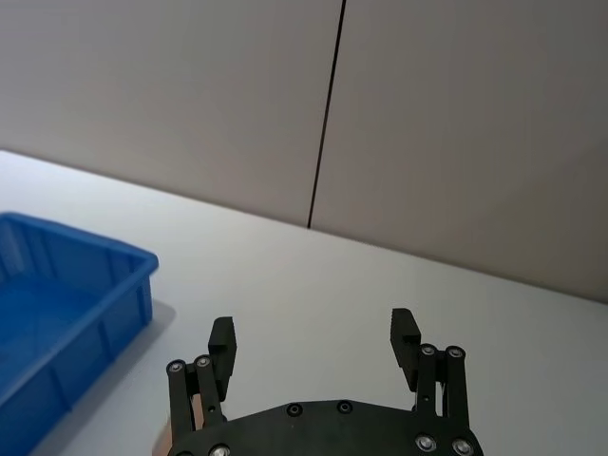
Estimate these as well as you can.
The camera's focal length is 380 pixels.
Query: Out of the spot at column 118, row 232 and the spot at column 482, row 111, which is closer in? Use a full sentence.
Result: Of the spot at column 118, row 232 and the spot at column 482, row 111, the shallower in depth is the spot at column 482, row 111.
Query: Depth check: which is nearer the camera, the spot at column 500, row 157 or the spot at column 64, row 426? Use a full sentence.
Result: Comparing the spot at column 500, row 157 with the spot at column 64, row 426, the nearer to the camera is the spot at column 64, row 426.
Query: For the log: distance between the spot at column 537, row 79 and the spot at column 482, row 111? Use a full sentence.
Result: The distance separating the spot at column 537, row 79 and the spot at column 482, row 111 is roughly 2.3 inches.
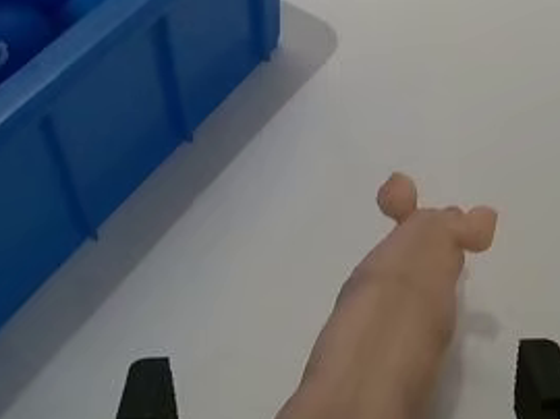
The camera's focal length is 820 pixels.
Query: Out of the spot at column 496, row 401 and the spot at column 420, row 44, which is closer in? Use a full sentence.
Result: Of the spot at column 496, row 401 and the spot at column 420, row 44, the shallower in depth is the spot at column 496, row 401.
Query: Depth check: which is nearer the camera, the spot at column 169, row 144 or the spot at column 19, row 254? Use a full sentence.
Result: Comparing the spot at column 169, row 144 with the spot at column 19, row 254, the nearer to the camera is the spot at column 19, row 254.
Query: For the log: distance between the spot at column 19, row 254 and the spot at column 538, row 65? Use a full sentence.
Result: The distance separating the spot at column 19, row 254 and the spot at column 538, row 65 is roughly 7.6 inches.
